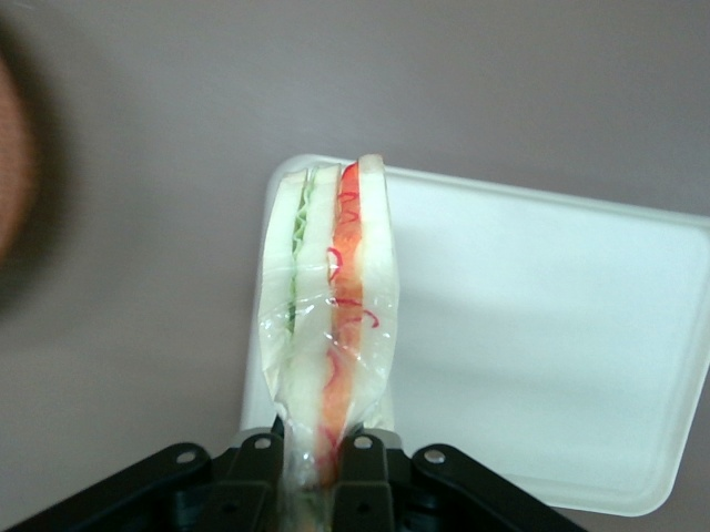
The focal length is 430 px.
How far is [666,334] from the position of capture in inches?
14.33

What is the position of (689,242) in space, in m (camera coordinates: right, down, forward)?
(0.274, -0.025, 0.353)

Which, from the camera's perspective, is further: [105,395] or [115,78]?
[105,395]

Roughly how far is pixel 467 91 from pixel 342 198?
21.9 centimetres

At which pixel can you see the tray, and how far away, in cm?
(533,331), 36.3 cm

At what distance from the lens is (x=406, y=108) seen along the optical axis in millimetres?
337

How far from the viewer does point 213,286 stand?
35.6 cm

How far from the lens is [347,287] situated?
14.6 centimetres

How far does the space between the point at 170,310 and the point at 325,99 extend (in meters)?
0.215

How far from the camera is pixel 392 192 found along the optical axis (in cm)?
34.5

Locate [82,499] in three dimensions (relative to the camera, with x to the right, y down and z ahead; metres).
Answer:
(-0.061, 0.050, 0.094)

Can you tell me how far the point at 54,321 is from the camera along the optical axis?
359 millimetres

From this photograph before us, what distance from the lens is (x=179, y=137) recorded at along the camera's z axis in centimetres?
33.8

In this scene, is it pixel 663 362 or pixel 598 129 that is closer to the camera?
pixel 598 129

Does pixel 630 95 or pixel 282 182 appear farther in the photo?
pixel 630 95

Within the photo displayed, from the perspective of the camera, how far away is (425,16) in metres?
0.327

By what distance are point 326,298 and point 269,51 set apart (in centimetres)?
26.4

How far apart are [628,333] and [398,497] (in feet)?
1.110
